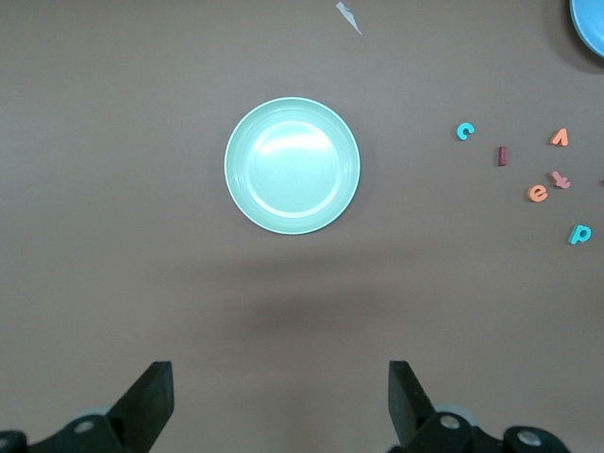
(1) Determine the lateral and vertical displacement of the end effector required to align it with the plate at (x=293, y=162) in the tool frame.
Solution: It's 0.8 cm left and 13.0 cm up.
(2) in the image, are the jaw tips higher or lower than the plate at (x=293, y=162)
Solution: In the image, the jaw tips appear lower than the plate at (x=293, y=162).
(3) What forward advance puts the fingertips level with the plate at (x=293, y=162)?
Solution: About 39.8 cm, forward only.
